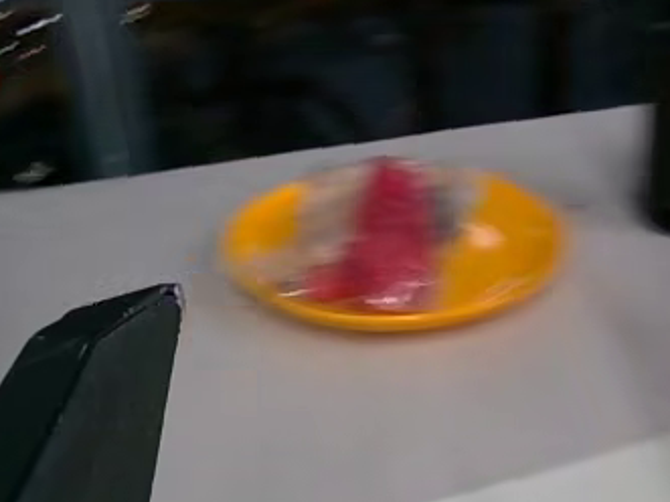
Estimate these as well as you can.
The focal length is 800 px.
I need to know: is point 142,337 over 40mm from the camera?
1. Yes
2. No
1.
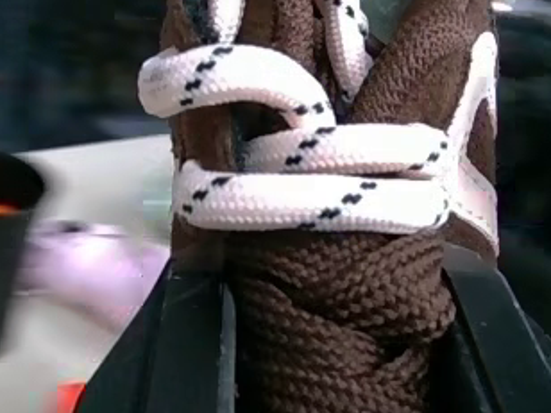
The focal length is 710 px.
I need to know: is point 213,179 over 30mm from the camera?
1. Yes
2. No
1.
